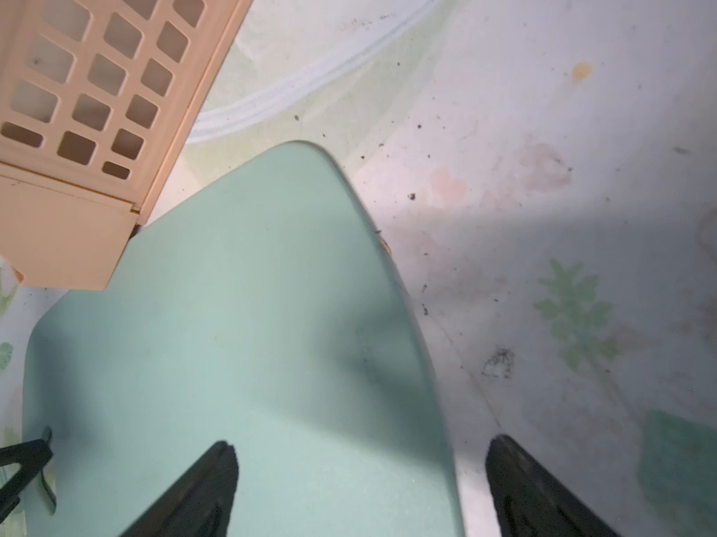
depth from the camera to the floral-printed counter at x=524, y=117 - 12.0 cm
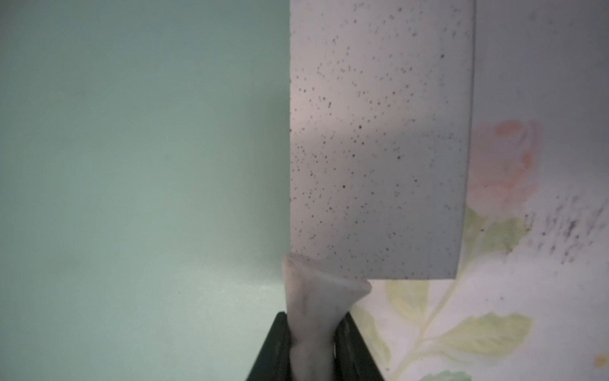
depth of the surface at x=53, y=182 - 12.9 cm
